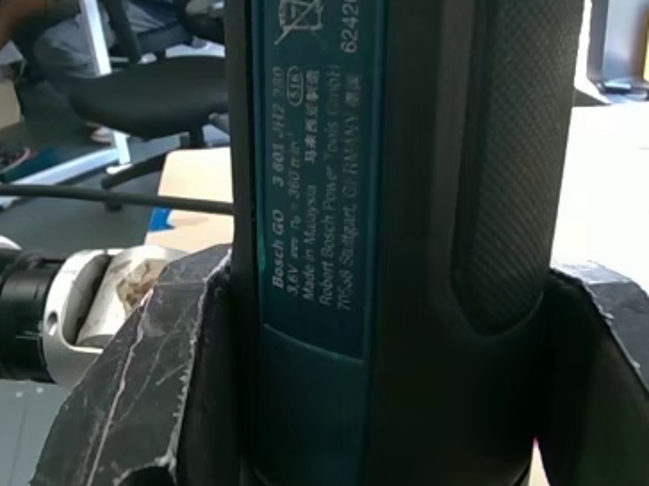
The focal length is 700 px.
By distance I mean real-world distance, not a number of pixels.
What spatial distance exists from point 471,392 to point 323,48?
1.51 inches

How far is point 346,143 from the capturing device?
63mm

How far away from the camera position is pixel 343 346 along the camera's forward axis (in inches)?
2.82

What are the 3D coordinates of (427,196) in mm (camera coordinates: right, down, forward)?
(9, -4, 63)

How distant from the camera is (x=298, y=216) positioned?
0.069m

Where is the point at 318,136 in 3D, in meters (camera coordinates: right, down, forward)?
(0.000, -0.010, 0.065)

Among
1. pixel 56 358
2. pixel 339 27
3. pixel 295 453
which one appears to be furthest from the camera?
pixel 56 358

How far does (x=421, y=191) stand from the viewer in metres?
0.063

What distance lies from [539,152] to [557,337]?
2.6 centimetres

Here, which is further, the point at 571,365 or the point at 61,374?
the point at 61,374

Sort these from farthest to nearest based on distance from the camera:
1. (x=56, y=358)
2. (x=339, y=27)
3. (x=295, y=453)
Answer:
(x=56, y=358) → (x=295, y=453) → (x=339, y=27)

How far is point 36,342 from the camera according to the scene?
0.282 meters

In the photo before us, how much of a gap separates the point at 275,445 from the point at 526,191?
41 mm

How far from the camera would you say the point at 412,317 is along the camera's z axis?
68mm

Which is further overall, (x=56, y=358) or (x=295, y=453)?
(x=56, y=358)

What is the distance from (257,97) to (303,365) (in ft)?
0.094

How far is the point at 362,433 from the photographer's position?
75 mm

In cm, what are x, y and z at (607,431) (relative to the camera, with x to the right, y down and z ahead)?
(2.8, 1.9, 7.0)

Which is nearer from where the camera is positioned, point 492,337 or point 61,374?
point 492,337

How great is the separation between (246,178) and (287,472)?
0.035m

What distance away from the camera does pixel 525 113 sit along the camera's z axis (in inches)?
2.48

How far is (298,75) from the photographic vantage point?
64 mm
